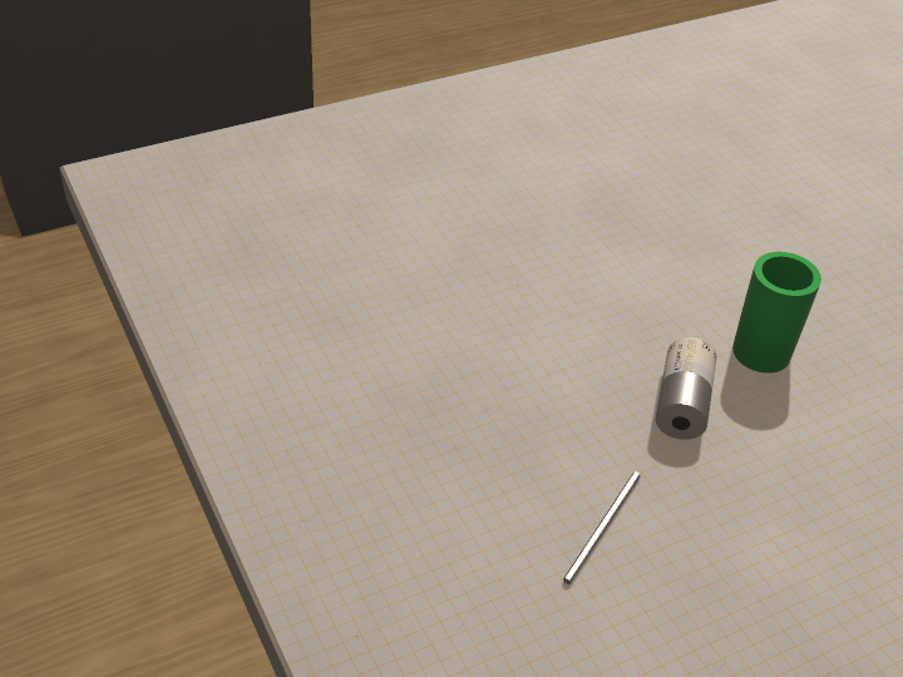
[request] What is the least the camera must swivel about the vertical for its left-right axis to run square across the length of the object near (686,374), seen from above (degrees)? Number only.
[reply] 11
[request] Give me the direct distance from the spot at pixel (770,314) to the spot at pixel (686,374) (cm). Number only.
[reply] 5.6
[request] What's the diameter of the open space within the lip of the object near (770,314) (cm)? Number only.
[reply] 2.7
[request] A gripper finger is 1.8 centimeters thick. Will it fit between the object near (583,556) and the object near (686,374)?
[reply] yes
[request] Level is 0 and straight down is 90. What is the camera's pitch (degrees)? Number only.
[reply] 44
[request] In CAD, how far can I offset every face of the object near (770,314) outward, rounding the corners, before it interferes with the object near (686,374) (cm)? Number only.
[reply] 2.1
